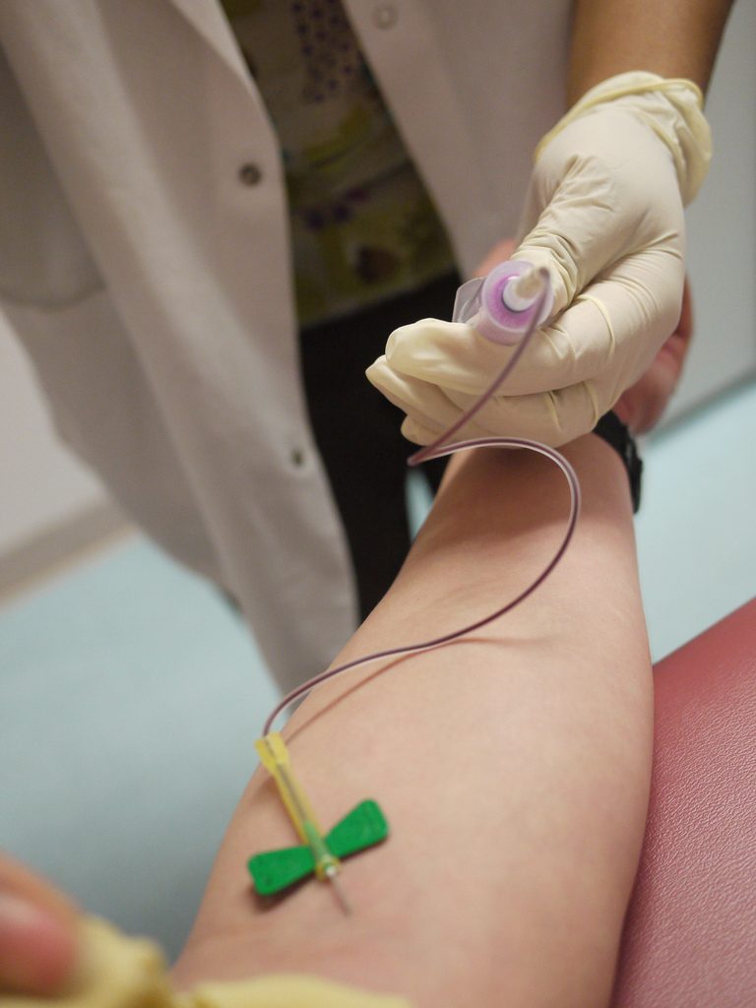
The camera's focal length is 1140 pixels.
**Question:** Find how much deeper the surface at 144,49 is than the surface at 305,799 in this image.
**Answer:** About 20.8 centimeters.

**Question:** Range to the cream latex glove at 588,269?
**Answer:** About 44.2 centimeters.

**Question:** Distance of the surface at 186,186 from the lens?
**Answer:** About 59.9 centimeters.

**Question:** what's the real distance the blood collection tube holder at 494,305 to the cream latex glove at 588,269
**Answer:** About 7.0 centimeters.

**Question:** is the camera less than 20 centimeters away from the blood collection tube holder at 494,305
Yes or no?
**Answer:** No.

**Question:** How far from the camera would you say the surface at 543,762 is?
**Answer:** About 35.3 centimeters.

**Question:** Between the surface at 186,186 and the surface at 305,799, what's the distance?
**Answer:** About 36.8 centimeters.

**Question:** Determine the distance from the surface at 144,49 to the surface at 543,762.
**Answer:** About 40.1 centimeters.

